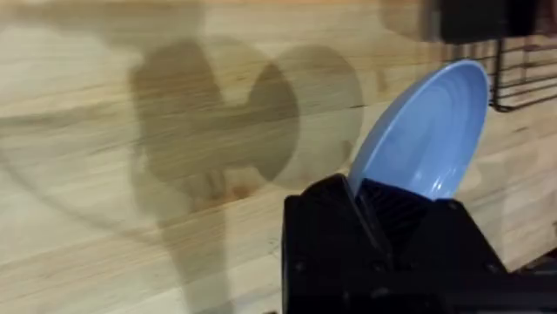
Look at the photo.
- How far into the scene is pixel (156, 35), counting from the camera in metres? Format: JSON
- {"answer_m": 0.321}
- Determine the distance from pixel (348, 111) to pixel (207, 25). (Unit: metres) Format: JSON
- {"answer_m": 0.217}
- How much farther from the camera is pixel (348, 111) than pixel (207, 25) in metres? Format: JSON
- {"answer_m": 0.104}
- What's the z-distance of pixel (179, 119) from the camera in metres? Format: JSON
- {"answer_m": 0.350}
- How far does the camera sit from pixel (344, 84) in metres? Format: JSON
- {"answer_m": 0.429}
- Tell me the distance from the viewpoint to pixel (352, 28). (Unit: metres) Format: JSON
- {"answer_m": 0.414}
- Estimate the camera's range to pixel (285, 130). (Unit: metres) Format: JSON
- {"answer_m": 0.408}
